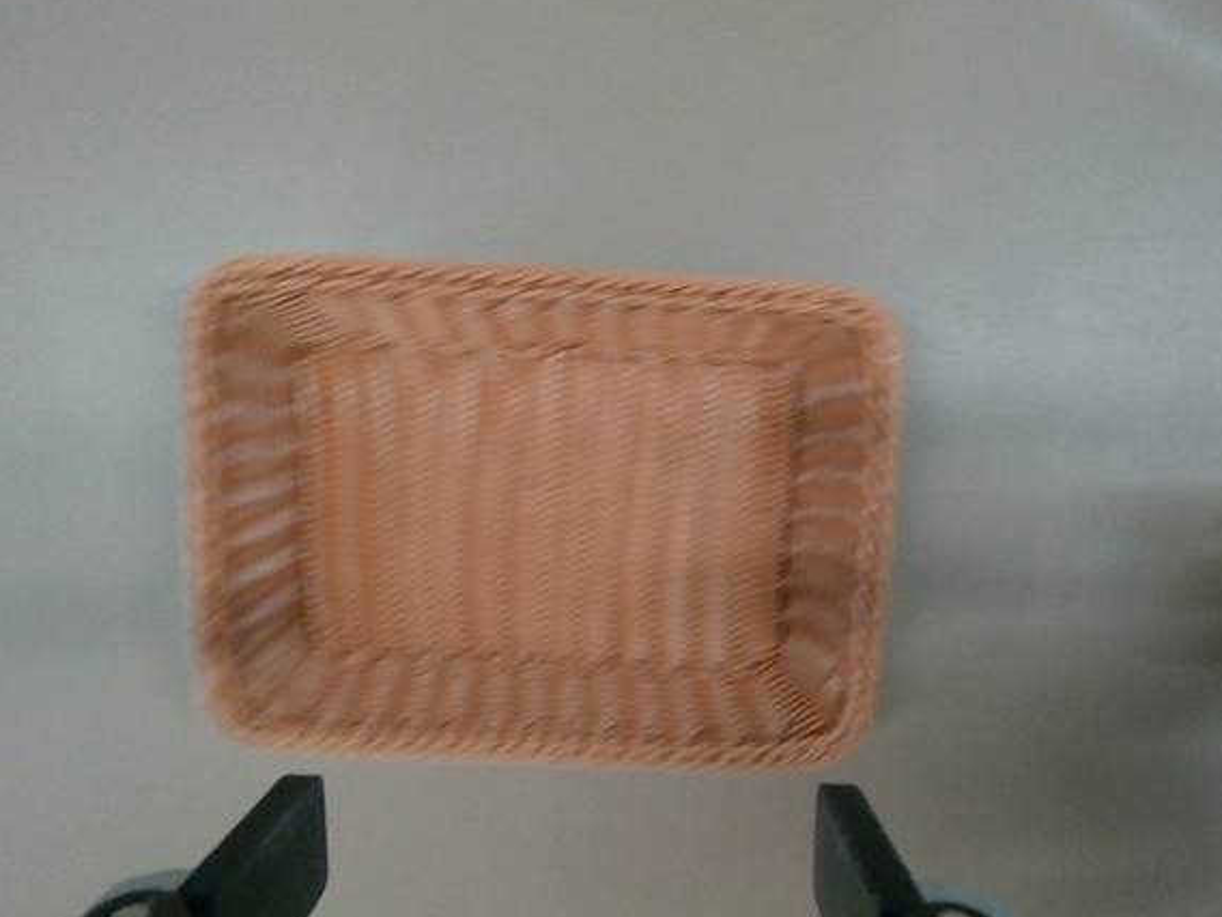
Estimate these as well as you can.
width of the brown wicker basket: 241 mm
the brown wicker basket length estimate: 343 mm
